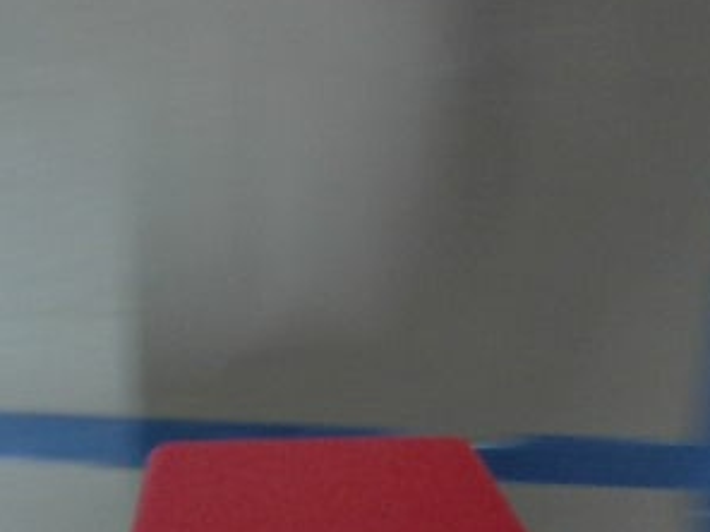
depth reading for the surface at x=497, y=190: 0.203 m
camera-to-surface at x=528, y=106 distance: 0.201 m
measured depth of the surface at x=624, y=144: 0.204 m
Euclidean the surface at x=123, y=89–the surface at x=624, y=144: 0.089 m
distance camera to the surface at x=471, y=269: 0.205 m
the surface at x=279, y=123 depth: 0.197 m
